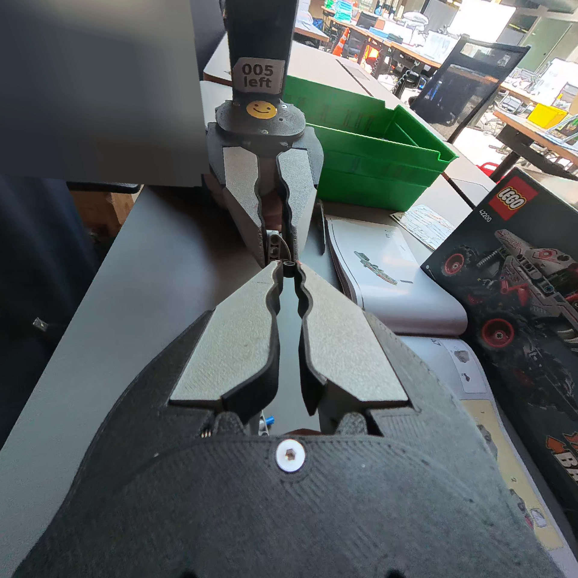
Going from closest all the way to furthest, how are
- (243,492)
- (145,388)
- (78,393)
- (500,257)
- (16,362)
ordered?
(243,492)
(145,388)
(78,393)
(16,362)
(500,257)

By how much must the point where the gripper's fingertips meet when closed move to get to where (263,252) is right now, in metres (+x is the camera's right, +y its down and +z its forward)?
(-0.016, -0.009, 0.003)

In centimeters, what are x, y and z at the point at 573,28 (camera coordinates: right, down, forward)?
(502.9, -459.8, 428.0)

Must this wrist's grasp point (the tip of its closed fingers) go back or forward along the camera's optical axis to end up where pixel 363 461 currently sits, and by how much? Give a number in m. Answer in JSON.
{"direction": "back", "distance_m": 0.104}

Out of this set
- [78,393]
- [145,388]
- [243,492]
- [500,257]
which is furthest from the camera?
[500,257]

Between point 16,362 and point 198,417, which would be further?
point 16,362

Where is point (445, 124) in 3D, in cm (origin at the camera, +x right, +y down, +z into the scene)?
(83.1, -87.1, 128.6)

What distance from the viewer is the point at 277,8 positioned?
0.493 feet

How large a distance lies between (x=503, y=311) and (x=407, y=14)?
6816 mm

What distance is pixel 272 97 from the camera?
0.212 meters

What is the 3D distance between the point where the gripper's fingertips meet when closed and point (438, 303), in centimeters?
19.1

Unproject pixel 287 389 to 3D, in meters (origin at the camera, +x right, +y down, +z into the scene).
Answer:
(-0.001, 0.080, 0.193)

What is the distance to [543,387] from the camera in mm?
196

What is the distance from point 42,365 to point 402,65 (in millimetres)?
4619

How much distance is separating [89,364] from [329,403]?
18.7 centimetres

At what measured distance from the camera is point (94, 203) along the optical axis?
910mm

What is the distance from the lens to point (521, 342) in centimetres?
21.1

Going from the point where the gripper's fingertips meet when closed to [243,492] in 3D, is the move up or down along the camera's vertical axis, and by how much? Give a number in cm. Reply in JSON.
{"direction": "down", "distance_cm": 5.1}

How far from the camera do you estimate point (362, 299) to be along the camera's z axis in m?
0.234

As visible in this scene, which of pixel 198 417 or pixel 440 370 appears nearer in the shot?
pixel 198 417

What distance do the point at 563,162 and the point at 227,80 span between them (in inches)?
78.58

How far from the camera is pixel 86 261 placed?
0.255m

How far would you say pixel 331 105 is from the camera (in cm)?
44.4

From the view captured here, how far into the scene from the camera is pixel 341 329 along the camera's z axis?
0.287 feet

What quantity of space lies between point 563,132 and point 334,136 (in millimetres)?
2183

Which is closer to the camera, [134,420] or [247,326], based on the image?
[134,420]

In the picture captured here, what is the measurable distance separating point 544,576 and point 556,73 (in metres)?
6.336
